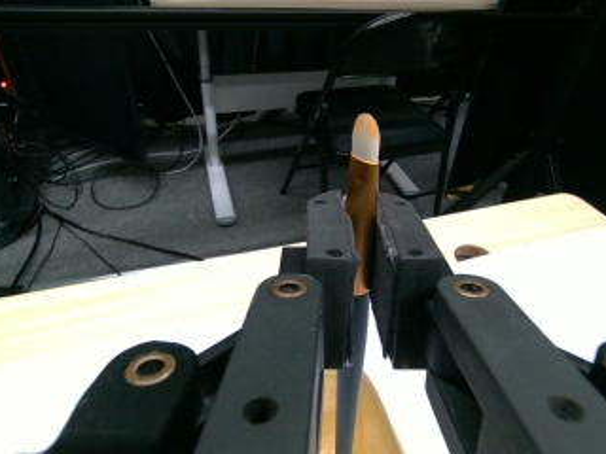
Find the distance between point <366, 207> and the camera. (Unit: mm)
Roughly 101 millimeters.
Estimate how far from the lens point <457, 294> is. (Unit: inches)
That's 2.8 inches.
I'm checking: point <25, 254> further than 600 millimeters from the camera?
yes
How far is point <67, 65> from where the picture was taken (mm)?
The depth is 1568 millimeters.
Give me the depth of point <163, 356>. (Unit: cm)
I'd estimate 6.3 centimeters.
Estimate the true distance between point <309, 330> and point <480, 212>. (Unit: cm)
Looks like 55.8 centimeters.
